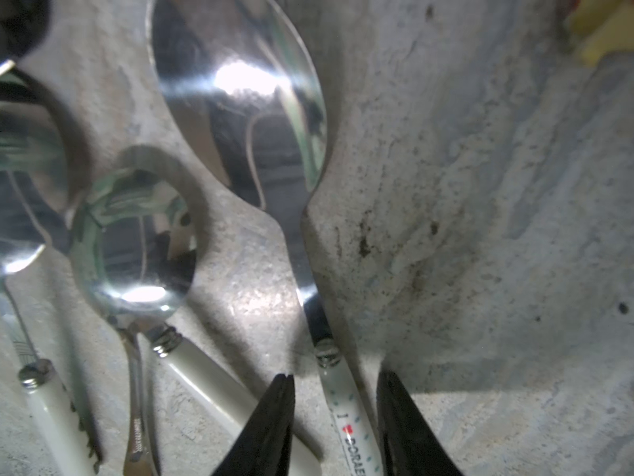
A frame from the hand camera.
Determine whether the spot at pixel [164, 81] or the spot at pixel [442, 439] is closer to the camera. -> The spot at pixel [164, 81]
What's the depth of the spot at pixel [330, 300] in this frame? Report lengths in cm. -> Approx. 8.6 cm
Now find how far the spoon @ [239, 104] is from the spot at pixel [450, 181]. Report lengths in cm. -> Approx. 5.6 cm
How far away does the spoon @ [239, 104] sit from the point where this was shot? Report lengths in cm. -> Approx. 6.5 cm
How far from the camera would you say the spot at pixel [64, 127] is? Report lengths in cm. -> Approx. 8.2 cm
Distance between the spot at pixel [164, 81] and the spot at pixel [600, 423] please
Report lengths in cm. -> Approx. 16.1 cm
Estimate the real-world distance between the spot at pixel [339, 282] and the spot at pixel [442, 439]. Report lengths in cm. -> Approx. 7.2 cm
